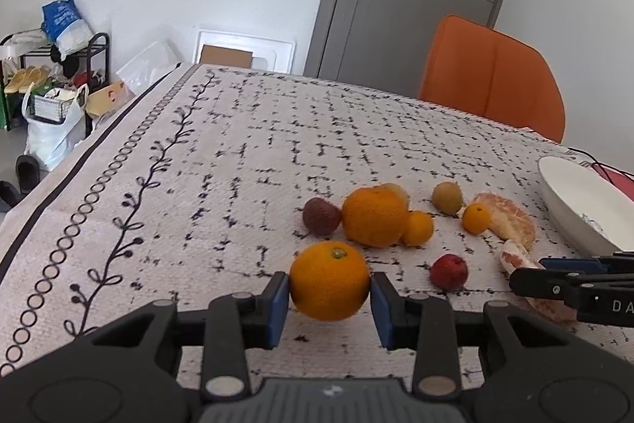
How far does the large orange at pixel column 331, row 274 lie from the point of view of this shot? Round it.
It's 14 cm away.
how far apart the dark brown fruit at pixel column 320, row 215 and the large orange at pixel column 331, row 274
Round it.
Roughly 8 cm.
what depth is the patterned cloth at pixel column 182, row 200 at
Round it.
23 cm, roughly.
